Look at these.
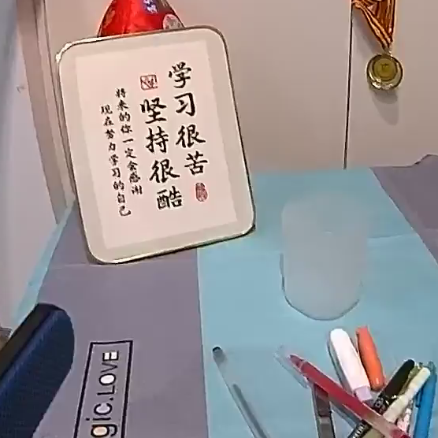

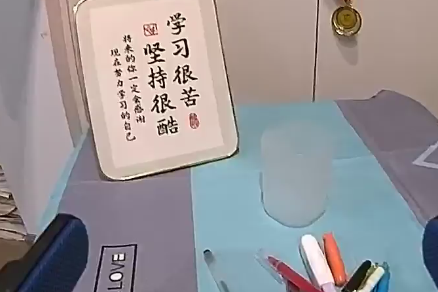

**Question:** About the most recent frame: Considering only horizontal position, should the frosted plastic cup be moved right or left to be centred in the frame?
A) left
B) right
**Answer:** A

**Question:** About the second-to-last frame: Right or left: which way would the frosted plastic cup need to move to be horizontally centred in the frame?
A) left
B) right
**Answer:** A

